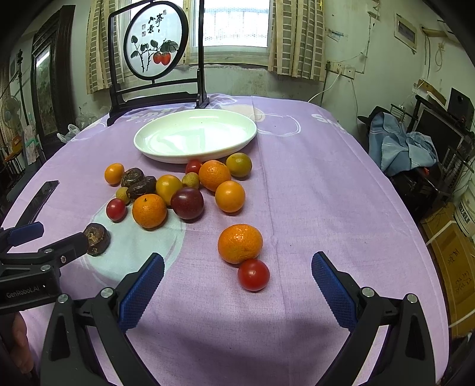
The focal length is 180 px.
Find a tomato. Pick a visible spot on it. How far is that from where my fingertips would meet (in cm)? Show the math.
Where the fingertips would meet: pixel (239, 252), depth: about 12.9 cm
Tomato: pixel (253, 275), depth: about 14.8 cm
Forward = object depth - fingertip depth = 14.8 - 12.9 = 1.9 cm
Right of the fingertips: about 1.2 cm
Down from the fingertips: about 2.6 cm
Total distance = sqrt(forward^2 + right^2 + down^2) = sqrt(1.9^2 + 1.2^2 + 2.6^2) = 3.4 cm
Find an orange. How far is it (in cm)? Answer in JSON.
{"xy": [240, 243], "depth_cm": 15.9}
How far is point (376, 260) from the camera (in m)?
0.172
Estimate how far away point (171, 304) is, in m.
0.144
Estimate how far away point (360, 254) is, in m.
0.180
